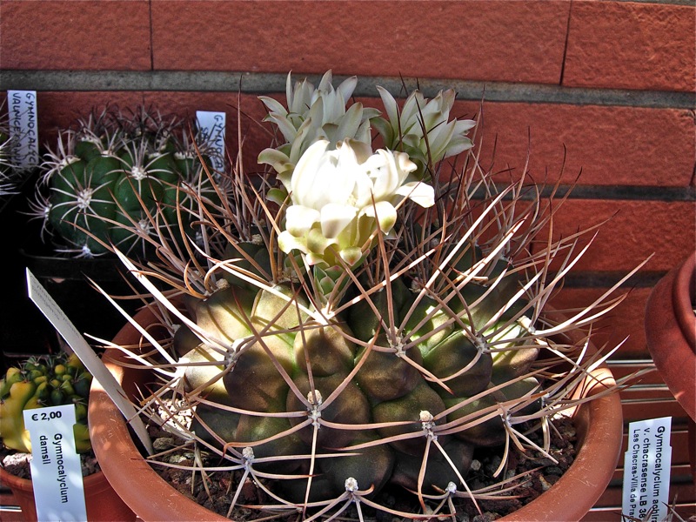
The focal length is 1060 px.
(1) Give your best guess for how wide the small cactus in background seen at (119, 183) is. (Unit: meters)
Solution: around 0.076 m
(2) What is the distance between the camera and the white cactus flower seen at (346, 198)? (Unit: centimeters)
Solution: around 31.0 cm
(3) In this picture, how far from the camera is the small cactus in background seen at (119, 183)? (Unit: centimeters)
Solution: around 43.3 cm
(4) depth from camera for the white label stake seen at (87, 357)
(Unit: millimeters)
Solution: around 348 mm
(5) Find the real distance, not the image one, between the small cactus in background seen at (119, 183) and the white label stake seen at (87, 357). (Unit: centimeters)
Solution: around 10.6 cm
